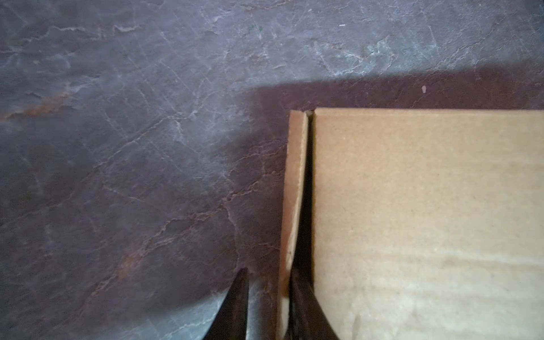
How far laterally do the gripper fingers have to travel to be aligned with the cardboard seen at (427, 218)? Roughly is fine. Right by 8 centimetres.
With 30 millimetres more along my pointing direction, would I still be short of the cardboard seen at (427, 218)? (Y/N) N.
